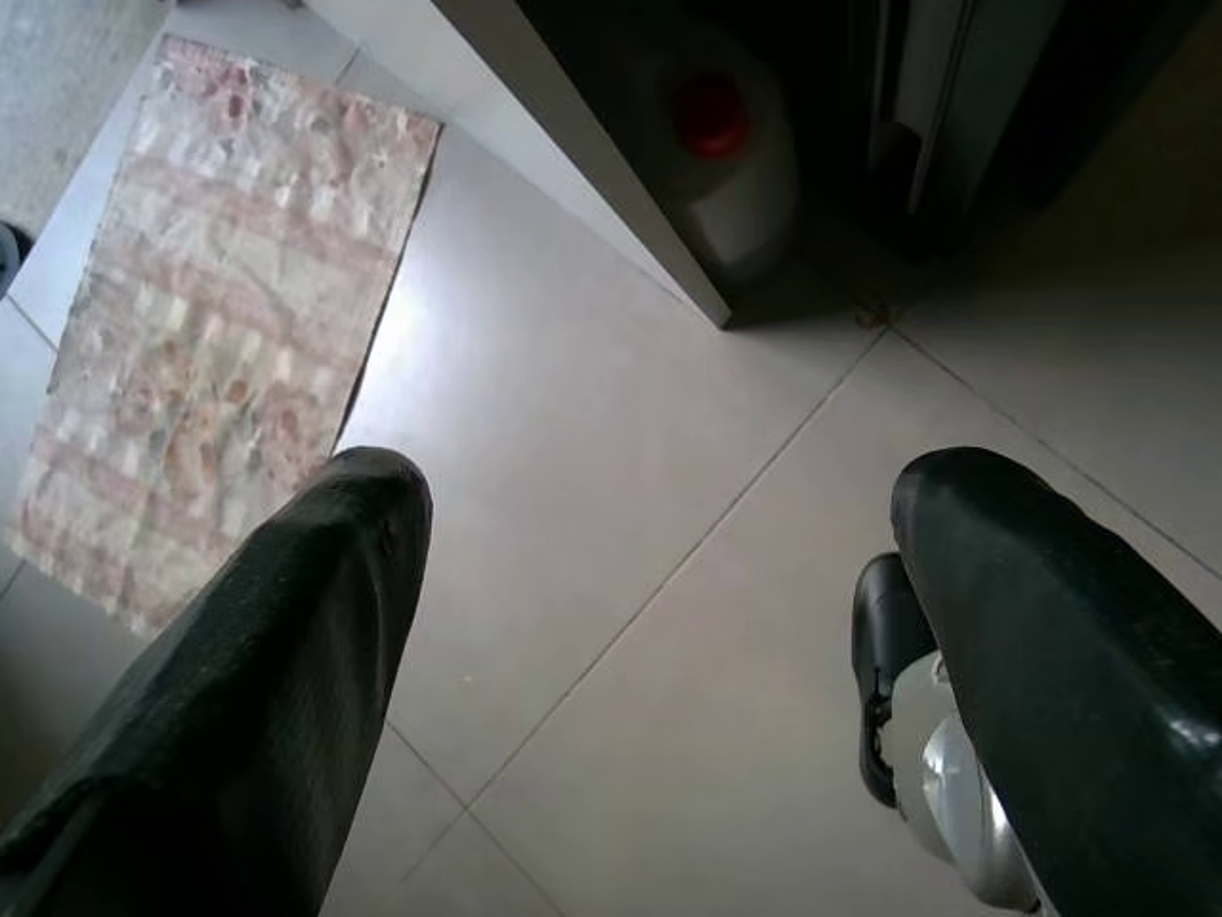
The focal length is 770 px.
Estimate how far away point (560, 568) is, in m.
0.705
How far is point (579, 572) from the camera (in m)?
0.699
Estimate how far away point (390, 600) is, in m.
0.085
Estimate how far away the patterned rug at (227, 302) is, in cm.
85.3
